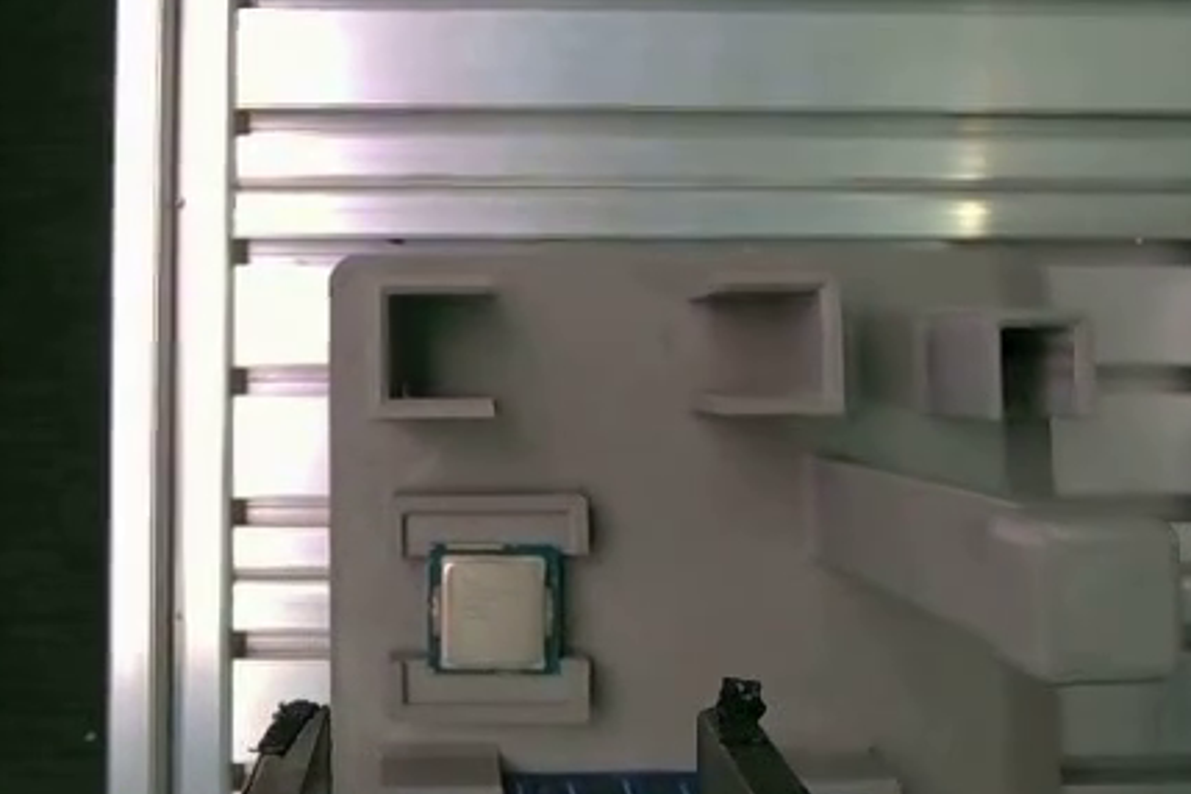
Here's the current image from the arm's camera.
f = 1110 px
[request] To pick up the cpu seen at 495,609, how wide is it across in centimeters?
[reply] ~3.8 cm
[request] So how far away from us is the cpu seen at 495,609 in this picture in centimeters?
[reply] ~31.4 cm
